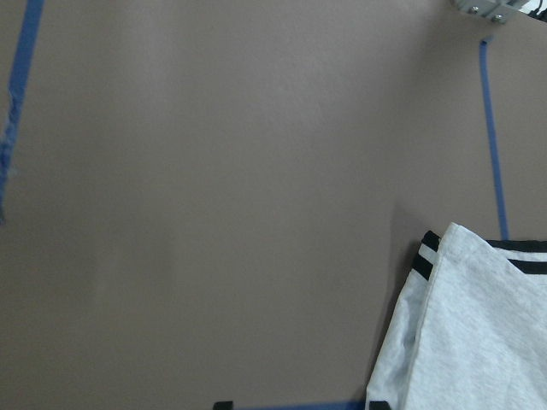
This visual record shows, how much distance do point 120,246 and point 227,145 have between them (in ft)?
0.331

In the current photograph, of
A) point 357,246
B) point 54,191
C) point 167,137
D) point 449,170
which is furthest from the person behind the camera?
point 449,170

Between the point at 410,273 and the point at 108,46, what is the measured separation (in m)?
0.278

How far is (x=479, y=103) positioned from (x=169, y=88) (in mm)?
294

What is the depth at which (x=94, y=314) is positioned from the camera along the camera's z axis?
234 millimetres

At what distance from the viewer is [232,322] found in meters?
0.260

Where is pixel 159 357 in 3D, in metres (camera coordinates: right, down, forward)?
(-0.069, 0.091, 0.240)

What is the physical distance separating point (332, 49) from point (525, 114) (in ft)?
0.722

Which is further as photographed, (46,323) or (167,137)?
(167,137)

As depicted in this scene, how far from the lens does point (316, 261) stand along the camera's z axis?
289 mm

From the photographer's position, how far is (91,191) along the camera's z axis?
0.249 m

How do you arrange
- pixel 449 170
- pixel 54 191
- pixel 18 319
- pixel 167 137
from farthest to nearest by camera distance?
pixel 449 170
pixel 167 137
pixel 54 191
pixel 18 319

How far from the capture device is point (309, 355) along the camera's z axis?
272 mm

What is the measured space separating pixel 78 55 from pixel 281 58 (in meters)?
0.149

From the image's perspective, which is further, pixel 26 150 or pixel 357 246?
pixel 357 246

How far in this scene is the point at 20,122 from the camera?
0.245m

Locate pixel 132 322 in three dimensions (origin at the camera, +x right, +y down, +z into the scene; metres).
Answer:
(-0.086, 0.070, 0.240)

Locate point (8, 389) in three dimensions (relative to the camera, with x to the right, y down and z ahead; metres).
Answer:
(-0.143, 0.098, 0.212)

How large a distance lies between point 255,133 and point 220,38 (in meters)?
0.080

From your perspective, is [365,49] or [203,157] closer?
[203,157]

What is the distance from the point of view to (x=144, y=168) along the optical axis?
26.4 cm

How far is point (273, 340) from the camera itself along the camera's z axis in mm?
266

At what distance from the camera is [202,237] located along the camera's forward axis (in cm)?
26.6
